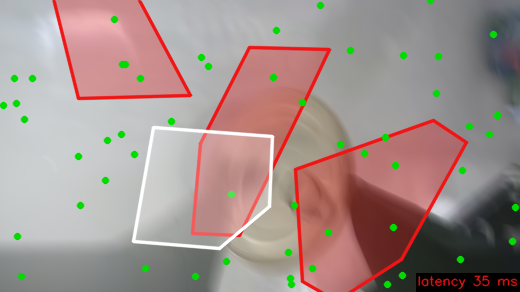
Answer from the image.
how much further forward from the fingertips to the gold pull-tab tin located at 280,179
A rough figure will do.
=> 0.01 meters
